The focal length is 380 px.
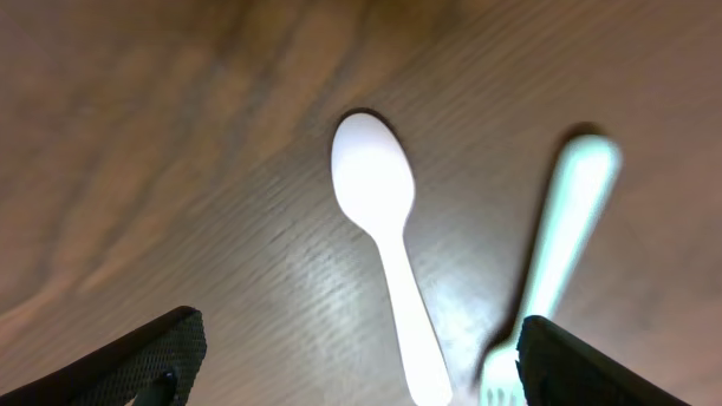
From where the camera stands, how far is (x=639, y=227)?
17.5cm

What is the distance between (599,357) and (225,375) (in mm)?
193

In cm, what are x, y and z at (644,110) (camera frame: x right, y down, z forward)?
(11.6, -3.8, 15.6)

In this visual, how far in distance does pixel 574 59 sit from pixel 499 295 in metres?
0.110

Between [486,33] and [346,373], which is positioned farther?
[346,373]

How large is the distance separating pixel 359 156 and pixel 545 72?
0.266 ft

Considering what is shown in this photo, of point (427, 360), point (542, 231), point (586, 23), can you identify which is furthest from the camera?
point (427, 360)

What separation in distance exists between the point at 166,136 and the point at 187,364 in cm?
10.9

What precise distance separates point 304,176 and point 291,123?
0.024m

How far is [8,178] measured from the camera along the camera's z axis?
171mm

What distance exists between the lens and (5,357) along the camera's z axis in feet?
0.676

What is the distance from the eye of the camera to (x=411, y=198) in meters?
0.167

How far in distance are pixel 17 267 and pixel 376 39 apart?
20.4 centimetres

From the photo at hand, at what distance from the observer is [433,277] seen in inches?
7.28

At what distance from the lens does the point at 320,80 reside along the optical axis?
15.5 cm

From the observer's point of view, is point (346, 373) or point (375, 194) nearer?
point (375, 194)

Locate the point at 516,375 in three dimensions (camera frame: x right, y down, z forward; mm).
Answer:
(82, 91, 201)

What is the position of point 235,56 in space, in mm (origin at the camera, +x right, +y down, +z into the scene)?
(-50, -59, 152)

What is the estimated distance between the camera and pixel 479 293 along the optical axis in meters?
0.188

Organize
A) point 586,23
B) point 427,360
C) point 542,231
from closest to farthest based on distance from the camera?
point 586,23
point 542,231
point 427,360

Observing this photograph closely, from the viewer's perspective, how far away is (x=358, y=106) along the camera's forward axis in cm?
15.8

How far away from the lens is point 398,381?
0.684 ft

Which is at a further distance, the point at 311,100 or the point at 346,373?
the point at 346,373
